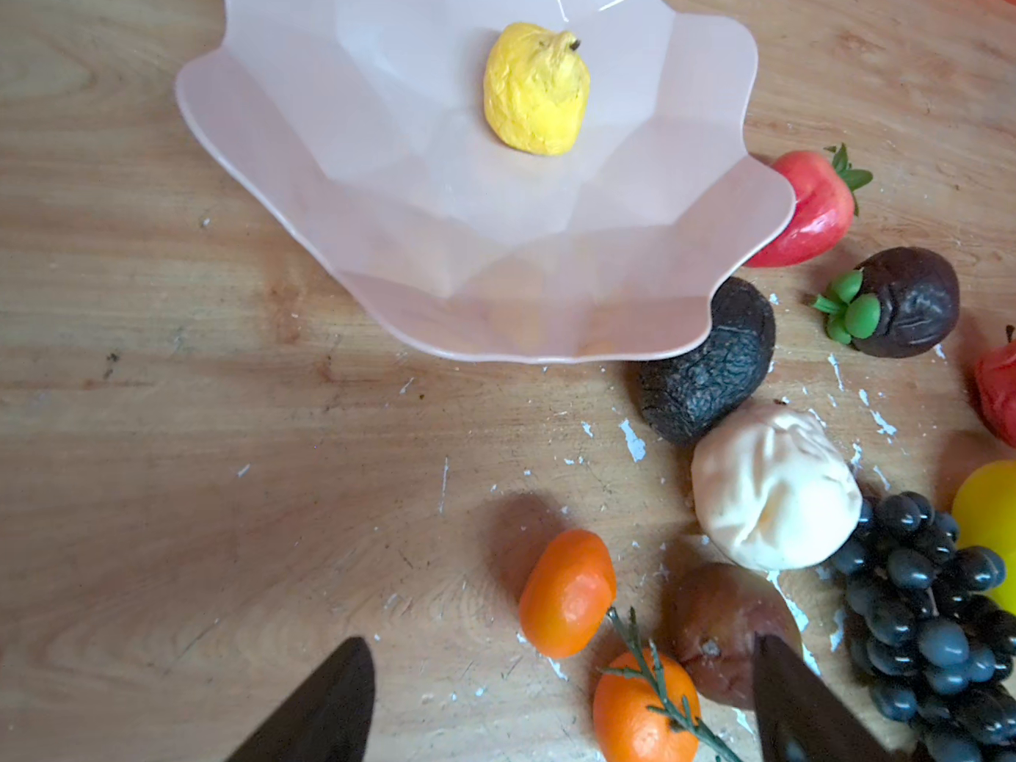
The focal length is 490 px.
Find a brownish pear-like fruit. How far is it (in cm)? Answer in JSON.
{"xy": [720, 626], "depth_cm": 18.7}
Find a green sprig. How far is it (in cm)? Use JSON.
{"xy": [675, 712], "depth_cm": 17.5}
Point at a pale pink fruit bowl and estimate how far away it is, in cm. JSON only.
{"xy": [378, 184], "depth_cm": 21.8}
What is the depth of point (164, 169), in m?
0.207
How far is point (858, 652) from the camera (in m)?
0.245
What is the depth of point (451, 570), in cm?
20.0
